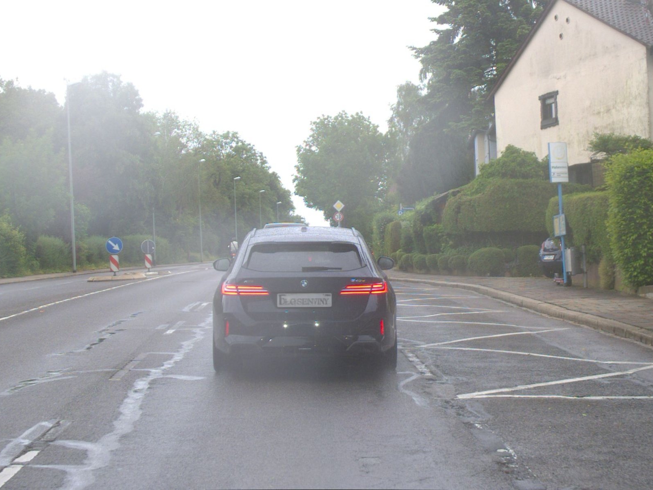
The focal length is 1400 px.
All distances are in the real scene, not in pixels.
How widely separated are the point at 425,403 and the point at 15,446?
14.9 ft

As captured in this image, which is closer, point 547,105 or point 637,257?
point 637,257

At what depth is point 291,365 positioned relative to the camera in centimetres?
1312

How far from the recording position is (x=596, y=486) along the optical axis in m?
7.99

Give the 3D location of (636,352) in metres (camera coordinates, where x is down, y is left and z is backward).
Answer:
(1.25, -3.65, -16.49)

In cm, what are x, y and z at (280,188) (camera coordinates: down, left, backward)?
(-53, 43, -1321)

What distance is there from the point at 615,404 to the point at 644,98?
34.7 meters

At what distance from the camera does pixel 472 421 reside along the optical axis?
417 inches

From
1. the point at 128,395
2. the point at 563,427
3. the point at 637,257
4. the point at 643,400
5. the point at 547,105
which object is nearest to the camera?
the point at 563,427

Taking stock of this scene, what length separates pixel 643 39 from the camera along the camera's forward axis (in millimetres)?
44879

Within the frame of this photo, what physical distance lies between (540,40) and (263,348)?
47.7 meters

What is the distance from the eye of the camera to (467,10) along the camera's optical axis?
60174 mm

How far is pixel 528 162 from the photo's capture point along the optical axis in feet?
144

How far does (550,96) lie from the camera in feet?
164

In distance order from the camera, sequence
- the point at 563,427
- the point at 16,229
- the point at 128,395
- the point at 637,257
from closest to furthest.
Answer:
1. the point at 563,427
2. the point at 128,395
3. the point at 637,257
4. the point at 16,229

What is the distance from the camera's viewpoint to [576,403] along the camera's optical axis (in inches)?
456

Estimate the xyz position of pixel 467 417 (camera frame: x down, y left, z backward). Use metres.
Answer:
(1.33, -1.10, -10.89)

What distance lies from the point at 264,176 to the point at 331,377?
6.52 feet

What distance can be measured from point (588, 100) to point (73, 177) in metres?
34.3

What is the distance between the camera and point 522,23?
60.6 metres

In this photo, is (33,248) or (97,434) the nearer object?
(97,434)

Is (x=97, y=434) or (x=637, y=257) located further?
(x=637, y=257)

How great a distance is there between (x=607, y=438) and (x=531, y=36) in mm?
50576
